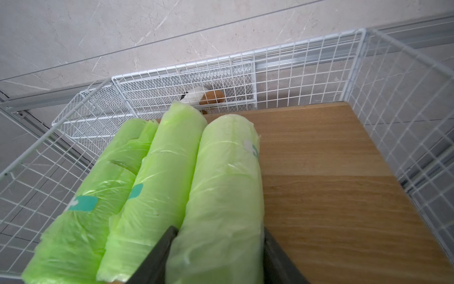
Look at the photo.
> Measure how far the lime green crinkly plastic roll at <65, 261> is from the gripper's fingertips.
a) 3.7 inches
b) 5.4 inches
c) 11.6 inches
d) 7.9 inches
a) 3.7 inches
